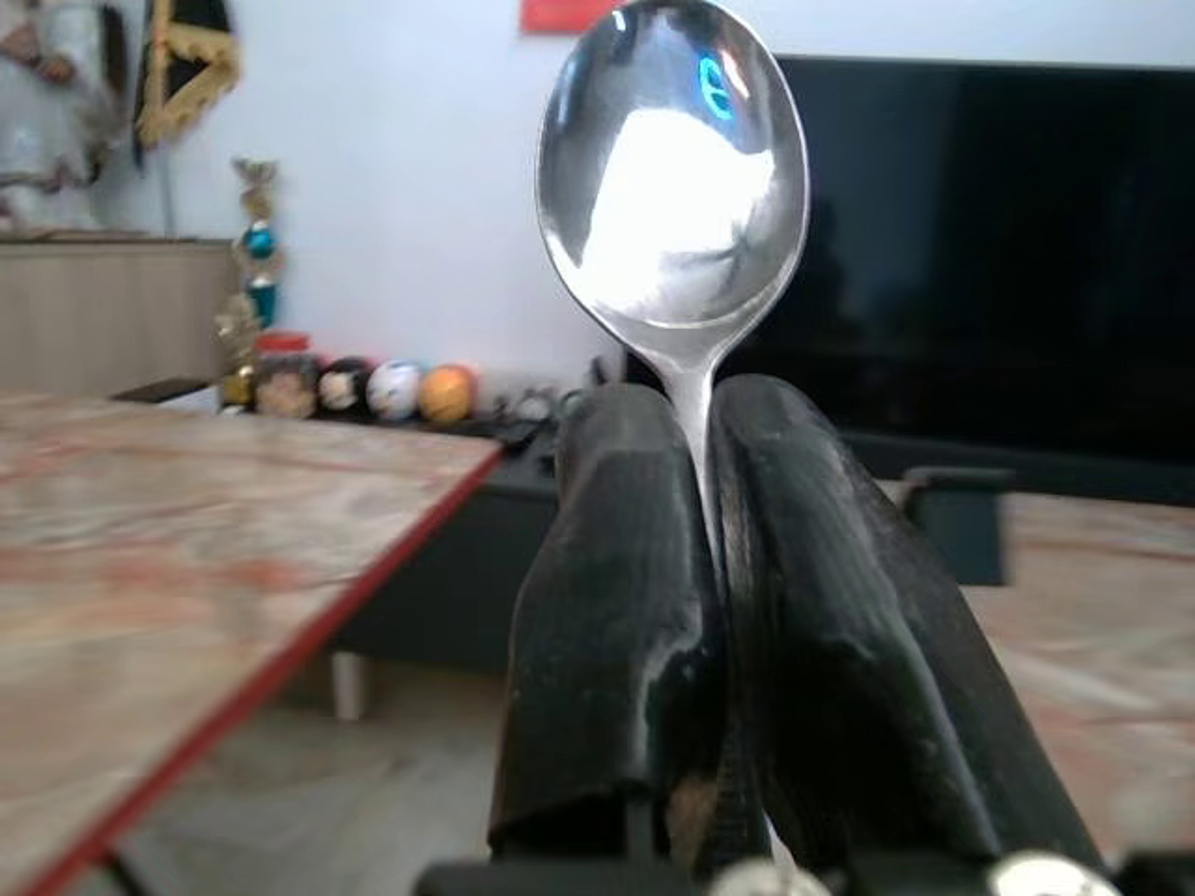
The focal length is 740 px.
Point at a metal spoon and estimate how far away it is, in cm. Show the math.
Position in the image: (676, 176)
Endpoints: (562, 279), (788, 279)
Size in the image = 788 - 562 = 226 px
Actual size ≈ 3.3 cm
Distance from the camera = focal length * actual size / size in the image = 740 * 3.3 / 226 = 10.8 cm
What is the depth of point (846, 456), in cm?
7.6
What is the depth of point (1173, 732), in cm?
36.7
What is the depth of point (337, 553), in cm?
51.7
